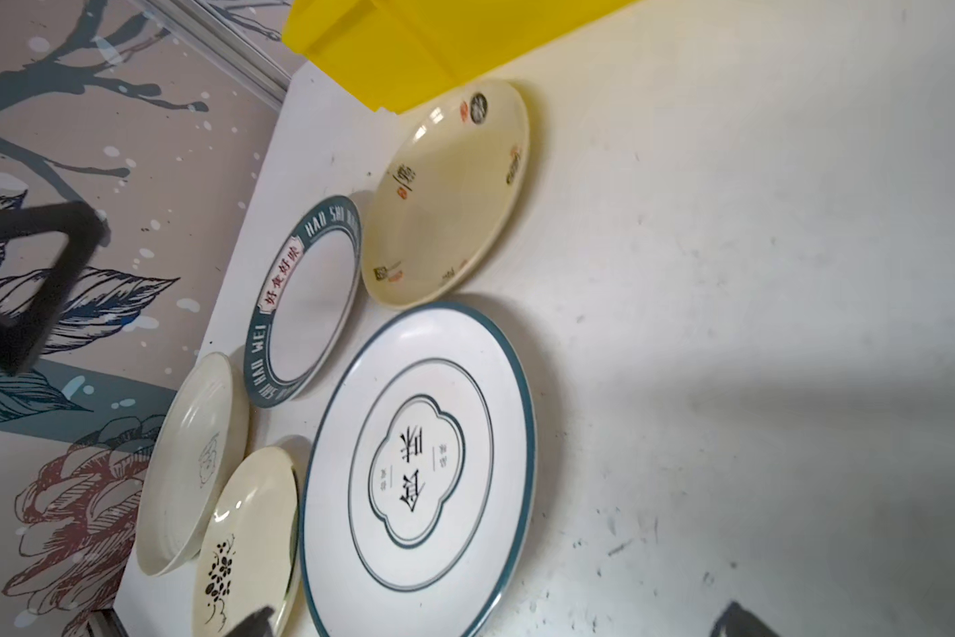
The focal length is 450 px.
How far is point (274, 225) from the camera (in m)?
0.537
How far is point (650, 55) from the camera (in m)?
0.232
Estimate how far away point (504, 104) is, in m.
0.282
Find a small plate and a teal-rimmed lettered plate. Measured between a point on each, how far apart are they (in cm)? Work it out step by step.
Small plate: pixel (455, 172), depth ~ 31.4 cm
Teal-rimmed lettered plate: pixel (311, 279), depth ~ 40.8 cm
Offset across the image ~ 14.8 cm
Depth offset = 40.8 - 31.4 = 9.4 cm
Distance = sqrt(offset across the image**2 + depth offset**2) = sqrt(14.8**2 + 9.4**2) = 17.5 cm
